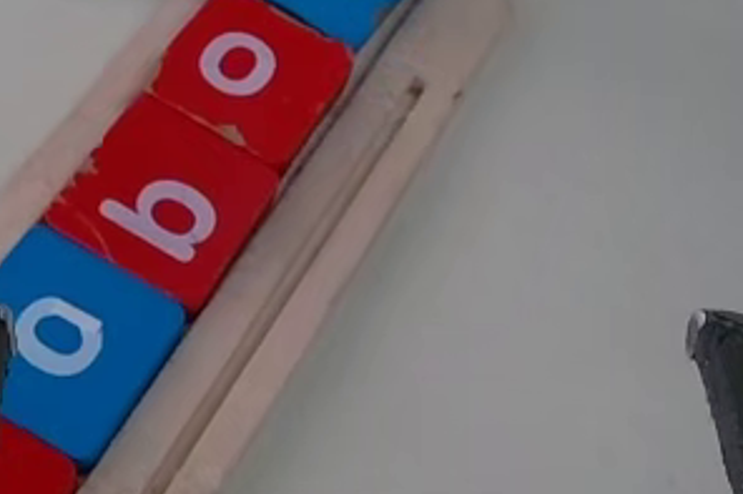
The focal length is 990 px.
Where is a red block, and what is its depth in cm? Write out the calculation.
Location: (244, 68)
Edge pixels: (183, 29), (324, 117)
Size in the image = √((324 − 183)² + (117 − 29)²) = 166 px
Actual size ≈ 3.2 cm
Distance from the camera = focal length × actual size ÷ size in the image = 990 × 3.2 ÷ 166 = 19.1 cm
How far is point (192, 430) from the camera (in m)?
0.158
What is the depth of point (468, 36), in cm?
19.9
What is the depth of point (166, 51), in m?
0.186
